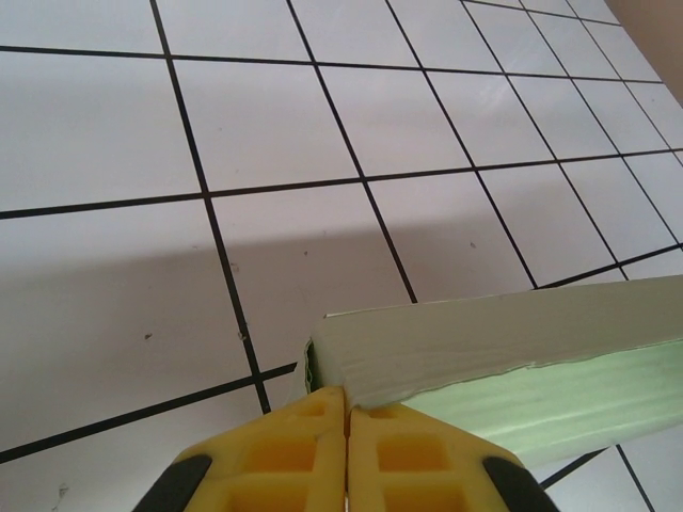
Query: Give me the depth of the spot at (287, 264). Report lengths in cm. Leave out the unit.
Result: 22.7
Query: I want to know how far the paper box near (512, 352) is from the camera. Report lengths in cm. Leave out the unit.
Result: 10.9
Query: Which is the more distant of the spot at (81, 470) and the spot at (306, 229)?
Result: spot at (306, 229)
Query: Tell which is farther away: the spot at (560, 152) or the spot at (418, 373).
Result: spot at (560, 152)
Query: From where this photo was taken, how far away is the spot at (278, 42) in cm? Leave out the unit.
Result: 29.8
Query: How far is the spot at (304, 414) from where the picture was taken in cm? Leave out the unit.
Result: 7.9
